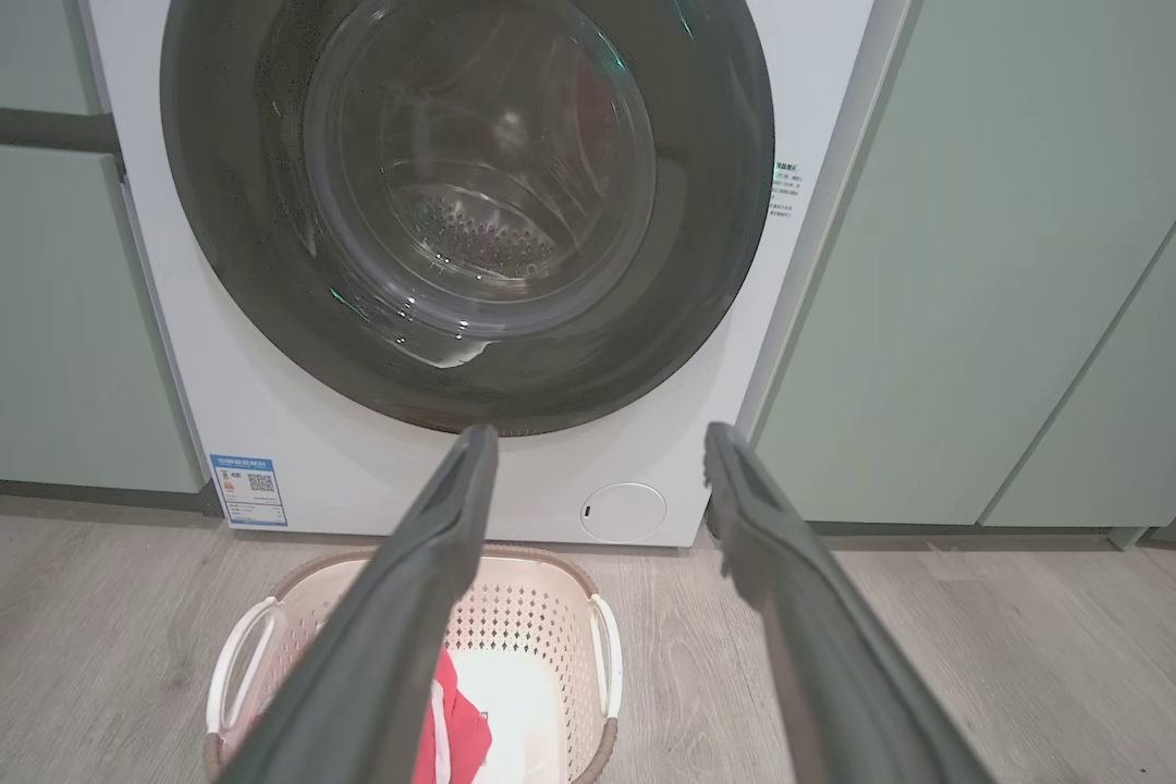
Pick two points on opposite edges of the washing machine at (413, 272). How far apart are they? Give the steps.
True size ≈ 59.7 cm
Edges: (148, 272), (784, 272)
Size in the image = 784 − 148 = 636 px
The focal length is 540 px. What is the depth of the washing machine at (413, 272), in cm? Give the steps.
Depth = focal length × true size / size in the image = 540 × 59.7 / 636 = 50.7 cm
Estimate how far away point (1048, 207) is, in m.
0.544
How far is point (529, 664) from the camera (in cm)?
57.9
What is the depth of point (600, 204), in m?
0.502
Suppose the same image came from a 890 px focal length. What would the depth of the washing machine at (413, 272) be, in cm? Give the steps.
Depth = focal length × true size / size in the image = 890 × 59.7 / 636 = 83.5 cm
